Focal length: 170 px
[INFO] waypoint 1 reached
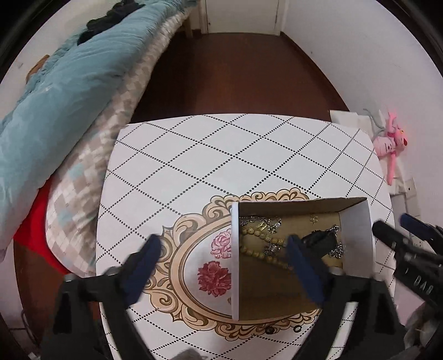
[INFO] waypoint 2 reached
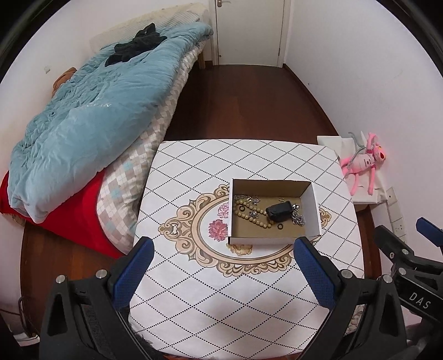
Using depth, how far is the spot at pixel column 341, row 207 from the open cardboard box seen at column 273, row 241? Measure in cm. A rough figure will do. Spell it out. twenty-three centimetres
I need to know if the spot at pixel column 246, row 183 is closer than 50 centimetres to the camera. yep
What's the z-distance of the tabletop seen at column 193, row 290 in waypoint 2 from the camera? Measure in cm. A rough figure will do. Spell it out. thirty centimetres
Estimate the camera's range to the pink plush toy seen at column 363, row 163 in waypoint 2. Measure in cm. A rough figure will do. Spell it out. sixty-five centimetres
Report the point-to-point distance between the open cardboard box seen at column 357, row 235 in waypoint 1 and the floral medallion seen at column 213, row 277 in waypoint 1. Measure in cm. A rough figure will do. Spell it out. twenty centimetres
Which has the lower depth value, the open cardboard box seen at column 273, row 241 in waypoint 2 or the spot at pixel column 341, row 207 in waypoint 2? the open cardboard box seen at column 273, row 241 in waypoint 2
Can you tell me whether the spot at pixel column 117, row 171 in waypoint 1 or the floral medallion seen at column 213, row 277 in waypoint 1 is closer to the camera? the floral medallion seen at column 213, row 277 in waypoint 1
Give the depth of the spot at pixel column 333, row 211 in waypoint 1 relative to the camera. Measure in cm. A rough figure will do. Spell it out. twenty-one centimetres
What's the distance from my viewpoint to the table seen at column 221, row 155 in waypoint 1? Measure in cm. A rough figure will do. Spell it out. twenty-six centimetres
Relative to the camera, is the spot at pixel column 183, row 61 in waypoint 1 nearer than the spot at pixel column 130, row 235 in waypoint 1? nope
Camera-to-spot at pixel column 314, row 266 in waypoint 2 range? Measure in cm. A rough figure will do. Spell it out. eight centimetres
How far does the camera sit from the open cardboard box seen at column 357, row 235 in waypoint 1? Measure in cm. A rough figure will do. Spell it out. seventeen centimetres
